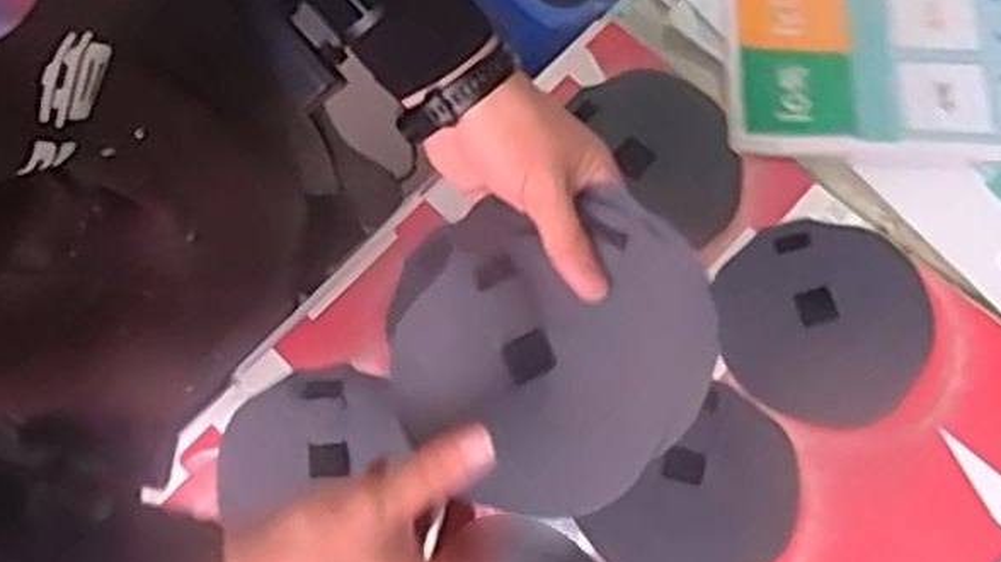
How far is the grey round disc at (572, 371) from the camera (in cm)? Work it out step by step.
Edge pixels: (585, 188), (585, 516)
True span ≈ 17.5 cm
Apparent span = 516 - 188 = 328 px
Focal length ≈ 1030 px
Depth = focal length * true span / apparent span = 1030 * 17.5 / 328 = 55.0 cm
